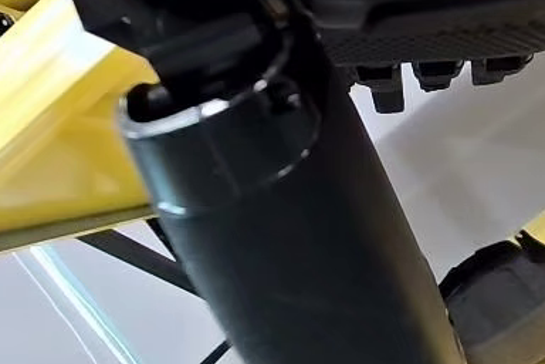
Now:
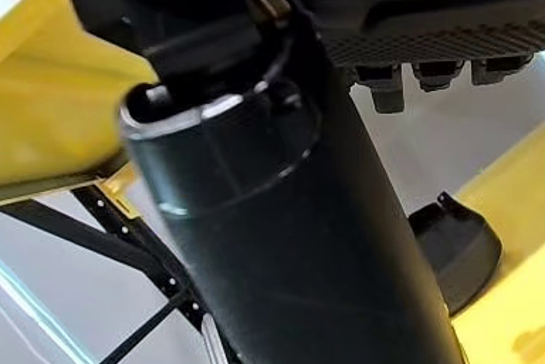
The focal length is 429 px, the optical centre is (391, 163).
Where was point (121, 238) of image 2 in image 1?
hidden
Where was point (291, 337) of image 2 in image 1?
on the gripper
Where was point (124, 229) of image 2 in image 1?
hidden
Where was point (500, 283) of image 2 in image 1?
out of view
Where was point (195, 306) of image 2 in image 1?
hidden
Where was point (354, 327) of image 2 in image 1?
on the gripper
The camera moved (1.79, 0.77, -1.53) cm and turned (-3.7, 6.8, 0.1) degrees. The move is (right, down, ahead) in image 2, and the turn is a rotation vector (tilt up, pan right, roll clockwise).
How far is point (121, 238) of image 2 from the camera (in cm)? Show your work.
Match in image 1: hidden, so can't triangulate
Estimated depth ≈ 62.5 cm
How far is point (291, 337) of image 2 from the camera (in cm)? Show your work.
Match in image 1: it moves with the camera, so can't triangulate
Estimated depth ≈ 6.6 cm
